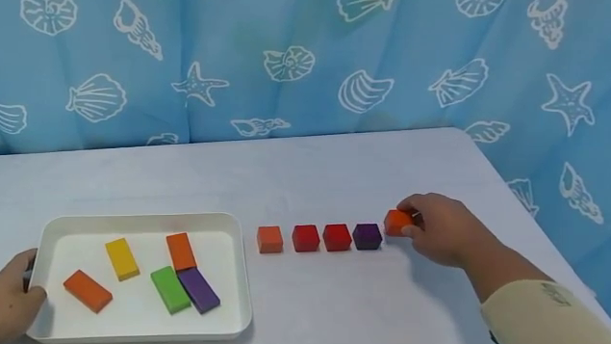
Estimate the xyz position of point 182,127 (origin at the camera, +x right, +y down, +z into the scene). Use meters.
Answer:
(-0.203, -0.082, 0.769)

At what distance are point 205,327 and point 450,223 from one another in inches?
12.62

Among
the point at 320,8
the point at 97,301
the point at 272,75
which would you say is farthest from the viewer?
the point at 272,75

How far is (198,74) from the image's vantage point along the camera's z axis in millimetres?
713

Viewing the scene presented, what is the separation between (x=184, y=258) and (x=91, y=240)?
0.134 metres

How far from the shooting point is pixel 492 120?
0.950 m

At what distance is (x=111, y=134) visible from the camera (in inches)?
29.94

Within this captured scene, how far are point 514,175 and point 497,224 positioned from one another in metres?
0.253

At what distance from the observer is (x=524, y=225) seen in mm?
787

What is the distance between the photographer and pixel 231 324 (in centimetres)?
59.4

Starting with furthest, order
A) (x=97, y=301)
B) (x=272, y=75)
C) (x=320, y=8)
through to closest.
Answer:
(x=272, y=75) → (x=320, y=8) → (x=97, y=301)

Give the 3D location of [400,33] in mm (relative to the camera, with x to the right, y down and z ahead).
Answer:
(137, -231, 759)

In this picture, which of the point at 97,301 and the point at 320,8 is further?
the point at 320,8

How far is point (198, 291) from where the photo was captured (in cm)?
60.5

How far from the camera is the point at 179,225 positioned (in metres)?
0.675

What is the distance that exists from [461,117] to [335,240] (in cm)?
40.4

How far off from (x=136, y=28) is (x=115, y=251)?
343mm

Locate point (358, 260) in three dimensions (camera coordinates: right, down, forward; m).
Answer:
(0.067, 0.135, 0.703)

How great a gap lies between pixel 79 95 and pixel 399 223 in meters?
0.512

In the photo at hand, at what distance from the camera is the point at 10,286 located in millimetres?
488

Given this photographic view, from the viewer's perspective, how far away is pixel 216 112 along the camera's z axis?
777 millimetres
